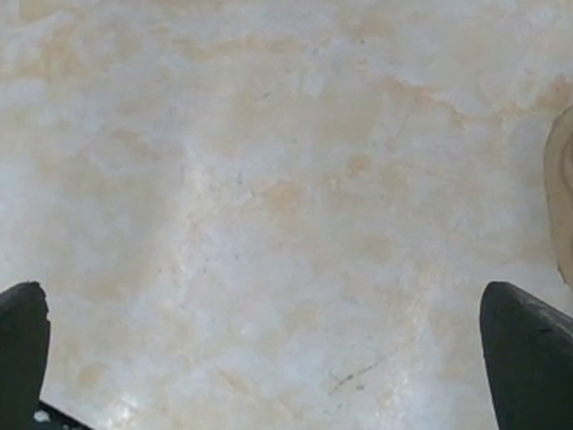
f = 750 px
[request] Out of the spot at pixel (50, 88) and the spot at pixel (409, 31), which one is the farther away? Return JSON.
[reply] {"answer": "spot at pixel (50, 88)"}
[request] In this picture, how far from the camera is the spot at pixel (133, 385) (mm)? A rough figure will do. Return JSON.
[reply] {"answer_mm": 461}
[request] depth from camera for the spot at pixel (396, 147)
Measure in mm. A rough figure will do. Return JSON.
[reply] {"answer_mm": 420}
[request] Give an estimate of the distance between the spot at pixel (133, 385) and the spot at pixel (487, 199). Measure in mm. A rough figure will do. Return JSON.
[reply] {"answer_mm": 239}
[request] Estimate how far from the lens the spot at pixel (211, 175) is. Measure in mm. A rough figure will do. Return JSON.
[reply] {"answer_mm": 456}
